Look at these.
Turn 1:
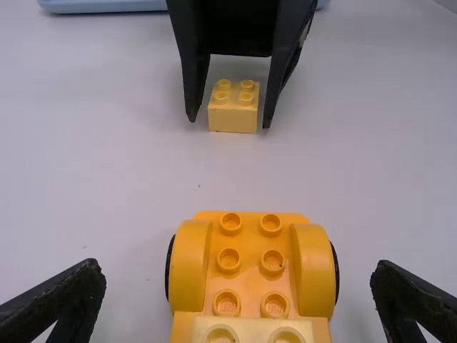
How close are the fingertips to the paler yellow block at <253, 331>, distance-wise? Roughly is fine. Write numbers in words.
One inch.
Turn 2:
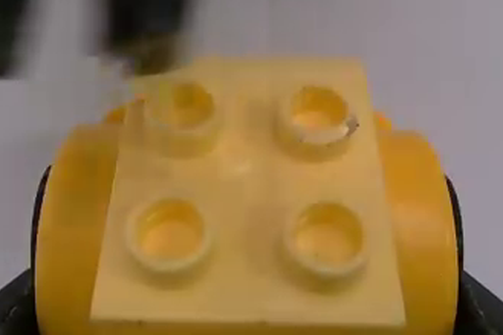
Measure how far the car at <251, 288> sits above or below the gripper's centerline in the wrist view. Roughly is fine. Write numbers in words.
One inch up.
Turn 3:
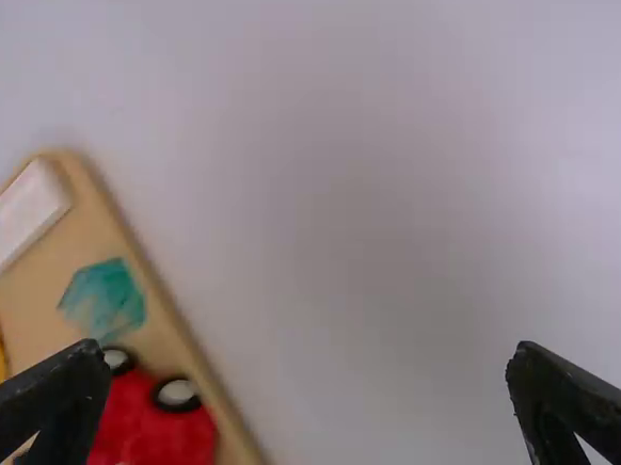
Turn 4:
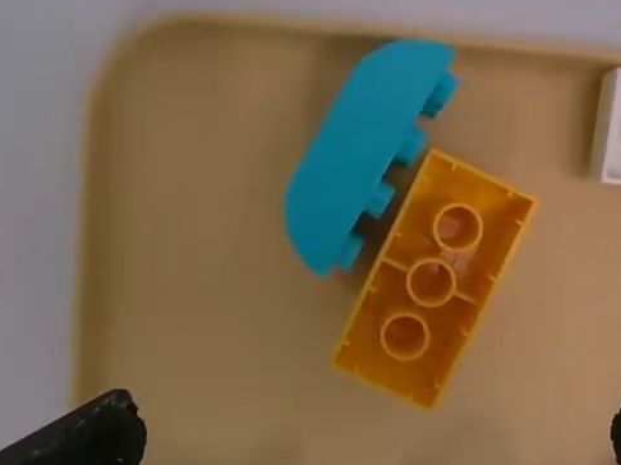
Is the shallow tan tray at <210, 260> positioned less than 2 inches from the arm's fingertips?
No.
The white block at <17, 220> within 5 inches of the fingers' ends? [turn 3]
No.
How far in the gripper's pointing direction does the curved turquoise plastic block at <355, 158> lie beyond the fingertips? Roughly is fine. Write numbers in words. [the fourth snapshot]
Two inches.
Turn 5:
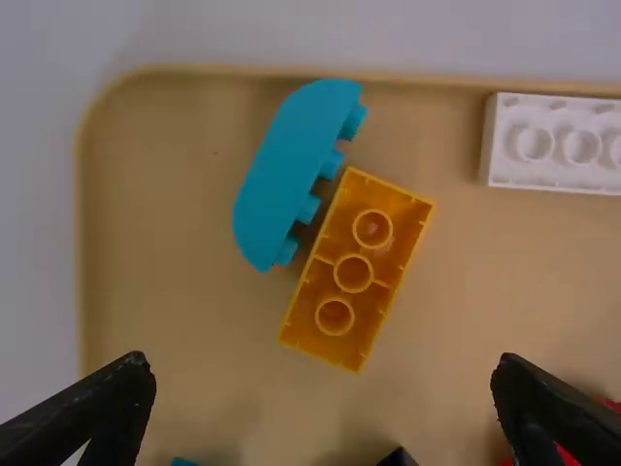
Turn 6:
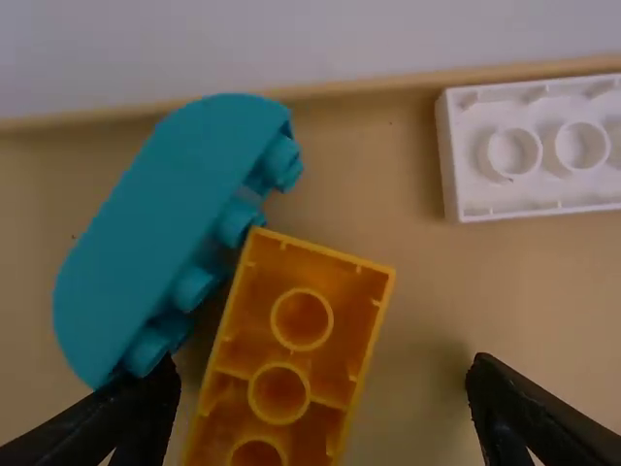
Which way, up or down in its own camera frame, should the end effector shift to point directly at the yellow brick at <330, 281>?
Up.
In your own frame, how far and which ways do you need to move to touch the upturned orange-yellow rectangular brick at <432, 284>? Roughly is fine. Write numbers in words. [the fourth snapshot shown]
One inch right, zero inches up, two inches forward.
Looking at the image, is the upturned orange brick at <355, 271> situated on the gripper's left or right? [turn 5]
Right.
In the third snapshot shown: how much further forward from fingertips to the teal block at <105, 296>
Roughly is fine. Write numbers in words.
Four inches.
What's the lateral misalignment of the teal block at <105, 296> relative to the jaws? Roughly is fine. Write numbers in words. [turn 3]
Four inches left.
